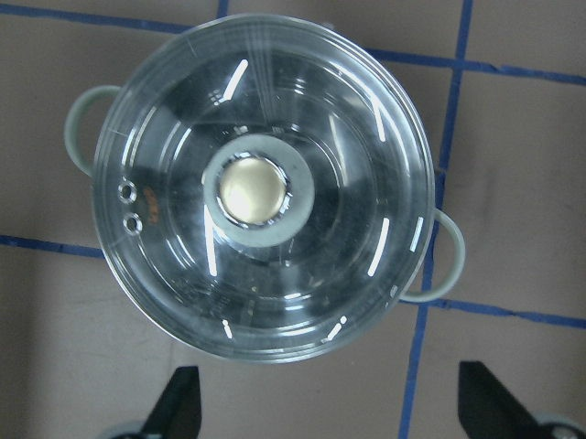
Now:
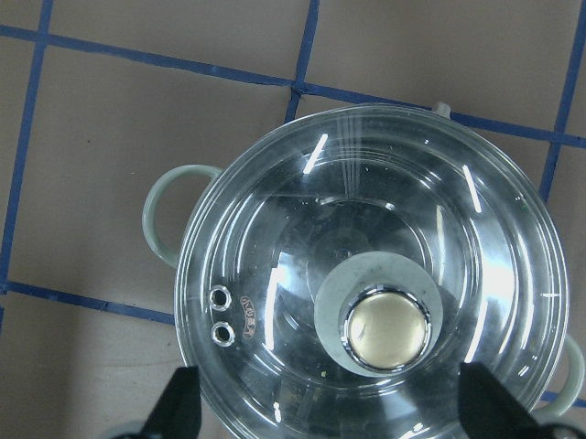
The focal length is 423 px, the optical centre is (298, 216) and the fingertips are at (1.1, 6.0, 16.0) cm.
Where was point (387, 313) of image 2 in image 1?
[250, 174]
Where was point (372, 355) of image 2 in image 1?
[238, 210]
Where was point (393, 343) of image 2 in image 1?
[256, 200]
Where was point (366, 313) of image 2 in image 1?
[235, 174]
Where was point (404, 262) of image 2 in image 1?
[276, 142]
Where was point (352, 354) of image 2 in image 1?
[224, 211]
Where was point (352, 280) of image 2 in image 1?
[228, 152]
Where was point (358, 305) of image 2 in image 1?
[227, 168]
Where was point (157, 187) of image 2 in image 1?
[74, 109]
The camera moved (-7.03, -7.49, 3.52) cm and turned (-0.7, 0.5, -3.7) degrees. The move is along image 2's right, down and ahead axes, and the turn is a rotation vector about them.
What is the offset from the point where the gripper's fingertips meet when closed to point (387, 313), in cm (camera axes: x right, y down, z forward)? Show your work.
Match in image 1: (250, 174)
Lens distortion: small
Without the rotation = (250, 174) rotated by (0.7, -0.5, 3.7) degrees = (249, 166)
Shift in y = 166 − 313 = -147 px
Pixels from centre = 166 − 216 = -50 px
Depth = (focal length × move down − pixels from centre × move ahead) ÷ shift = (423 × (-7.49) − (-50) × 3.52) ÷ (-147) = (-3168.27 − (-176)) ÷ (-147) = -2992.27 ÷ (-147) = 20.4 cm
Right of the camera = (x − centre x) × depth ÷ focal length = (387 − 298) × 20.4 ÷ 423 = 4.3 cm
Down from the camera = (y − centre y) × depth ÷ focal length = (313 − 216) × 20.4 ÷ 423 = 4.7 cm
Offset = (right, down, depth) − fingertips = (4.3, 4.7, 20.4) − (1.1, 6.0, 16.0) = (3.2, -1.3, 4.4) cm
Would the fingertips close on that exact spot? no
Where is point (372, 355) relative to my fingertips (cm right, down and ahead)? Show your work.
Match in image 1: (238, 210)
Lens distortion: small
Without the rotation = (238, 210) rotated by (0.7, -0.5, 3.7) degrees = (235, 201)
Shift in y = 201 − 355 = -154 px
Pixels from centre = 201 − 216 = -15 px
Depth = (focal length × move down − pixels from centre × move ahead) ÷ shift = (423 × (-7.49) − (-15) × 3.52) ÷ (-154) = (-3168.27 − (-52.8)) ÷ (-154) = -3115.47 ÷ (-154) = 20.2 cm
Right of the camera = (x − centre x) × depth ÷ focal length = (372 − 298) × 20.2 ÷ 423 = 3.5 cm
Down from the camera = (y − centre y) × depth ÷ focal length = (355 − 216) × 20.2 ÷ 423 = 6.6 cm
Offset = (right, down, depth) − fingertips = (3.5, 6.6, 20.2) − (1.1, 6.0, 16.0) = (2.4, 0.6, 4.2) cm
Would the fingertips close on that exact spot? no
